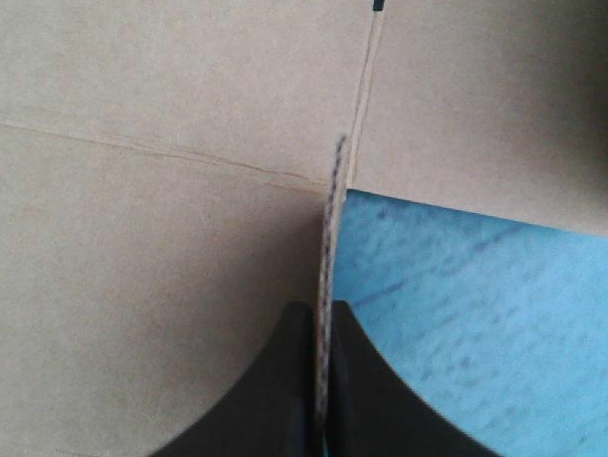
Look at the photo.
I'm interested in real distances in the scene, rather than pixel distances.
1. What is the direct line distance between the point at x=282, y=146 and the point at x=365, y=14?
5.8 cm
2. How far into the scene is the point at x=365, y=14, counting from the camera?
18.1 cm
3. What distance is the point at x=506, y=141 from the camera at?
18.4 cm
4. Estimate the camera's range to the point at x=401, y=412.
7.4 cm
